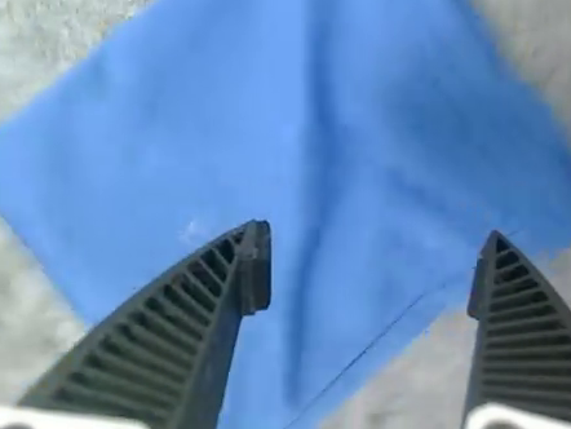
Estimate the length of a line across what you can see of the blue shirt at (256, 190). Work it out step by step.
Actual size ≈ 18.2 cm
Edges: (82, 318), (485, 23)
Size in the image = √((485 - 82)² + (318 - 23)²) = 499 px
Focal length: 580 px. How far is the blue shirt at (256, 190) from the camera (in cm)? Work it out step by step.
Distance from the camera = focal length · actual size / size in the image = 580 · 18.2 / 499 = 21.2 cm
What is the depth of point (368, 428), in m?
0.212
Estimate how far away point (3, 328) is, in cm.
21.8
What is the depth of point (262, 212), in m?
0.212
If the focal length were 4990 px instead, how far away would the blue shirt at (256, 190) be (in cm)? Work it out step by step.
Distance from the camera = focal length · actual size / size in the image = 4990 · 18.2 / 499 = 182.0 cm
